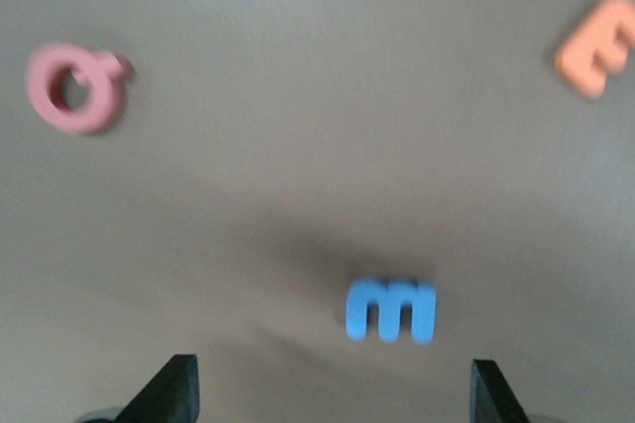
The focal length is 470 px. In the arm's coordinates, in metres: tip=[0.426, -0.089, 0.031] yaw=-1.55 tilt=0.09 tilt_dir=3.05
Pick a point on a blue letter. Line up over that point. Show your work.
Blue letter: at (391, 309)
Going straight down, the gripper lands at: (341, 330)
Gap right in the picture ≈ 0.022 m
Gap up in the picture ≈ 0.014 m
Picture right, in the arm's axes = (cos(yaw), sin(yaw)) = (cos(-1.55), sin(-1.55)) = (0.021, -1.000)
Picture up, in the arm's axes = (-sin(yaw), cos(yaw)) = (1.000, 0.021)
Move = gap right × picture right + gap up × picture up = 0.022 × (0.021, -1.000) + 0.014 × (1.000, 0.021) = (0.014, -0.022) m
Target = tip + move = (0.426, -0.089) + (0.014, -0.022) = (0.440, -0.111) m
Distance to move = √(0.014² + (-0.022)²) = 0.026 m
Lined up to begin with (within 0.02 m)? 0.026 ≥ 0.02, so no
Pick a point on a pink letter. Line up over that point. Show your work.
Pink letter: at (74, 89)
Going straight down, the gripper lands at: (341, 330)
Gap right in the picture ≈ -0.102 m
Gap up in the picture ≈ 0.106 m
Picture right, in the arm's axes = (cos(yaw), sin(yaw)) = (cos(-1.55), sin(-1.55)) = (0.021, -1.000)
Picture up, in the arm's axes = (-sin(yaw), cos(yaw)) = (1.000, 0.021)
Move = gap right × picture right + gap up × picture up = -0.102 × (0.021, -1.000) + 0.106 × (1.000, 0.021) = (0.104, 0.104) m
Target = tip + move = (0.426, -0.089) + (0.104, 0.104) = (0.530, 0.015) m
Distance to move = √(0.104² + 0.104²) = 0.147 m
Lined up to begin with (within 0.02 m)? 0.147 ≥ 0.02, so no
